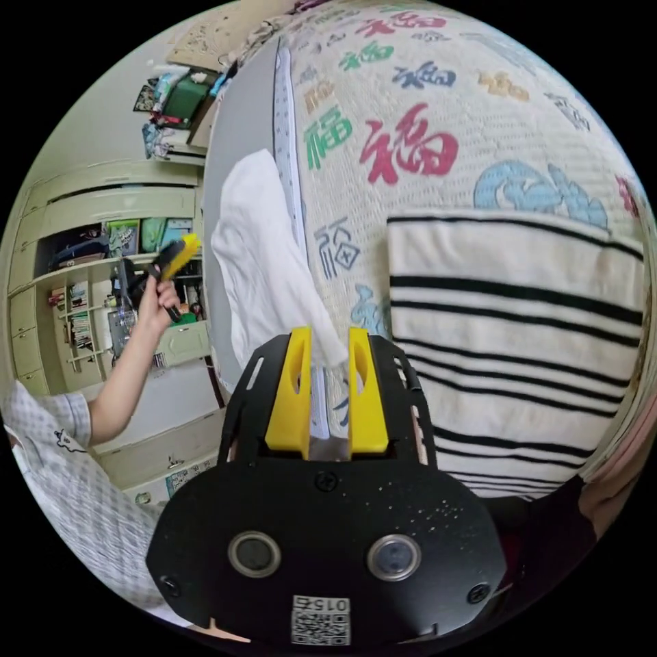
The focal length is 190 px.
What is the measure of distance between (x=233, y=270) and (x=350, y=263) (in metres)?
0.265

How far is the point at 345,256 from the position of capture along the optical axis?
8.42 inches

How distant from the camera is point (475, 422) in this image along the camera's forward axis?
0.138 metres

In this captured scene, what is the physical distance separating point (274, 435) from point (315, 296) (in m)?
0.203

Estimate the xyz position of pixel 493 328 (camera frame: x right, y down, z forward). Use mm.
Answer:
(135, -4, 121)

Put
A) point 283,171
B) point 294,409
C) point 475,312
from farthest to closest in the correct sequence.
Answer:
point 283,171 → point 475,312 → point 294,409

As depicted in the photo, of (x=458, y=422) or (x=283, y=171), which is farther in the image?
(x=283, y=171)

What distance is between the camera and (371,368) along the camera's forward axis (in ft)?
0.285

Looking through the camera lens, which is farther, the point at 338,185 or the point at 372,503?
the point at 338,185

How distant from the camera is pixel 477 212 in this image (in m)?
0.103

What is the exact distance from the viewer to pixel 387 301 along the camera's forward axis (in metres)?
0.196

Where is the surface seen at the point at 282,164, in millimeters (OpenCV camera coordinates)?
(-75, -282, 243)

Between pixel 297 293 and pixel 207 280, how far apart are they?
1.405 ft

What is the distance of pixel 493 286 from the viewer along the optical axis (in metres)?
0.114

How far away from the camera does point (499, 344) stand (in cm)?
12.0

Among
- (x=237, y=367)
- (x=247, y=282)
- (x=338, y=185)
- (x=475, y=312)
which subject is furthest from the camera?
(x=237, y=367)

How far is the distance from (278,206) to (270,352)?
0.819ft

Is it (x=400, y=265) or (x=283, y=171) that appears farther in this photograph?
(x=283, y=171)

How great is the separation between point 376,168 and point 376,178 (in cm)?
1.3

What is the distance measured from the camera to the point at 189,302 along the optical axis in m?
2.088

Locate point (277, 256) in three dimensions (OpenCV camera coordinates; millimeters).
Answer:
(-70, -109, 255)

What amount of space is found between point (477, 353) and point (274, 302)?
26.0 cm

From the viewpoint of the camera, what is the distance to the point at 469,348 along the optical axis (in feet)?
0.450
